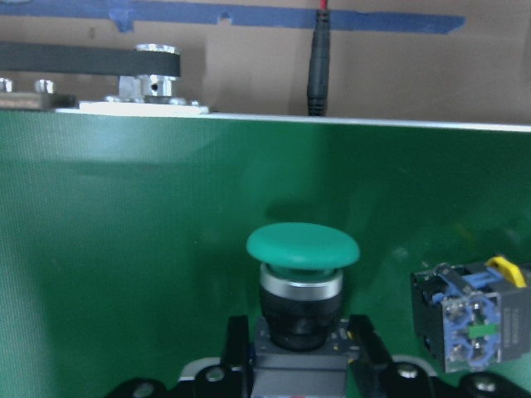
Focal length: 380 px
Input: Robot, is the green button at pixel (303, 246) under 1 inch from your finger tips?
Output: Nope
